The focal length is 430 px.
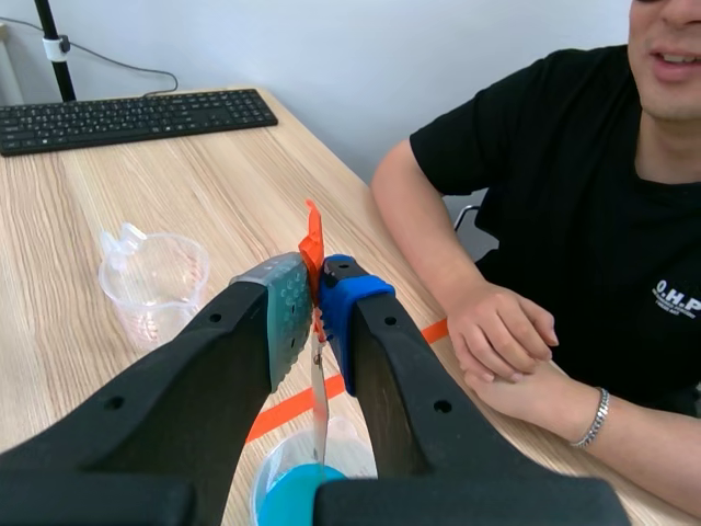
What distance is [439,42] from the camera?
0.775 meters

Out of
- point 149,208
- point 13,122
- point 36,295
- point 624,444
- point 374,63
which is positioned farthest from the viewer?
point 374,63

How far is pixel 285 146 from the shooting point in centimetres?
73.7

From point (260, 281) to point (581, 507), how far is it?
7.8cm

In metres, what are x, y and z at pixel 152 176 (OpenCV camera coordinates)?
(-0.295, -0.121, 0.614)

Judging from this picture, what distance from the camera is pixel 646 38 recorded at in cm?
36.1

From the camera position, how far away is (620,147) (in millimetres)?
478

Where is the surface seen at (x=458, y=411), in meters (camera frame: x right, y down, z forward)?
(0.015, 0.023, 0.065)

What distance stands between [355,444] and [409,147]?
0.414 m

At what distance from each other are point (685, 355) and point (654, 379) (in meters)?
0.060

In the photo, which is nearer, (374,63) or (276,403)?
(276,403)

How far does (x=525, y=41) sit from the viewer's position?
0.754 m

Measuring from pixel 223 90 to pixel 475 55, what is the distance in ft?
1.552

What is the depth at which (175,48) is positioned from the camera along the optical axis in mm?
847

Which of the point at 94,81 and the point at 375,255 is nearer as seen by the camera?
the point at 375,255

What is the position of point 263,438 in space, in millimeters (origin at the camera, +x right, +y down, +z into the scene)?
(-84, 159, 381)

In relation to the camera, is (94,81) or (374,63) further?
(94,81)

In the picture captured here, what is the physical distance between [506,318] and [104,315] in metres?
0.407

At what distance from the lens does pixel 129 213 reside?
0.554 metres

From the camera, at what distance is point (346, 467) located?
0.377m

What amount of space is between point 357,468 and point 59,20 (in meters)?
0.999

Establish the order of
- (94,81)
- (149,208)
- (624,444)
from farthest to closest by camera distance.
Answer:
(94,81) > (149,208) > (624,444)

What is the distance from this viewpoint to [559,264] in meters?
0.565
